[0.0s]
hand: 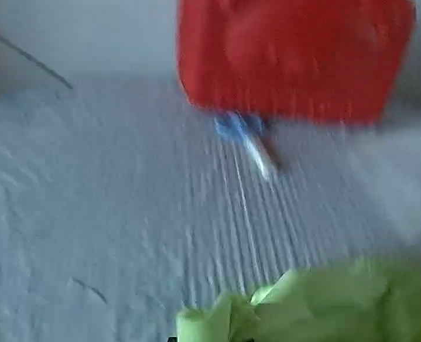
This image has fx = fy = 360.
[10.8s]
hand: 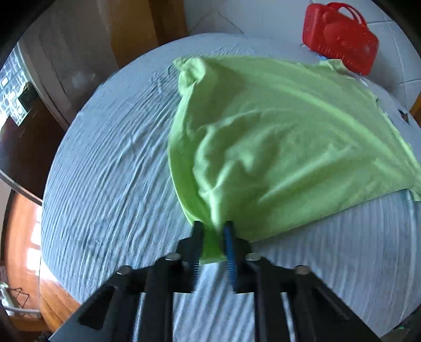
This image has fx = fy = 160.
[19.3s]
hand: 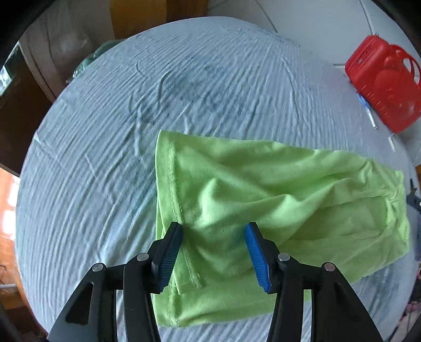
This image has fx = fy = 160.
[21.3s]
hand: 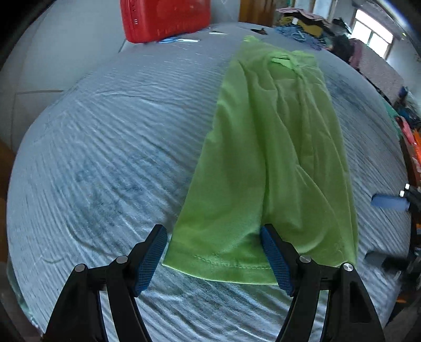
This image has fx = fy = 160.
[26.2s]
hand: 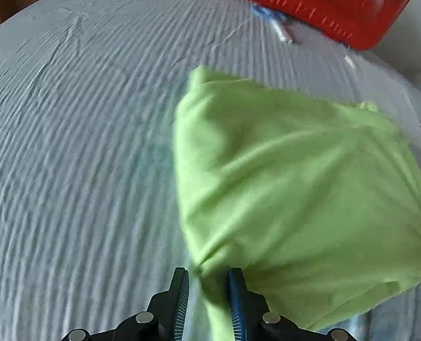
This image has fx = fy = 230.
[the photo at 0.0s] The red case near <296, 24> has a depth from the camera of 436 mm.
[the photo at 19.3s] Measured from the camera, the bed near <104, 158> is 136 mm away.
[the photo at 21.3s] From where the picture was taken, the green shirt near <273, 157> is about 140 mm away.
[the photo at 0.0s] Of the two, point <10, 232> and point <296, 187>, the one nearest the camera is point <10, 232>.
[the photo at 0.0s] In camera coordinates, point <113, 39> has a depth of 654 mm.
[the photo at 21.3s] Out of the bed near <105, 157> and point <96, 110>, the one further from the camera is point <96, 110>.
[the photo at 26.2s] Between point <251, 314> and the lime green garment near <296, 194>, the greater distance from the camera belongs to the lime green garment near <296, 194>.
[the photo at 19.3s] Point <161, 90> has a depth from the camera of 168 mm.
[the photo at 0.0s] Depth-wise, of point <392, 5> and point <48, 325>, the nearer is point <48, 325>.
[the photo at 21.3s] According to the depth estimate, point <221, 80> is 214 mm from the camera.
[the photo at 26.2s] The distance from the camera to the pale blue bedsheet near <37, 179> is 122 mm.
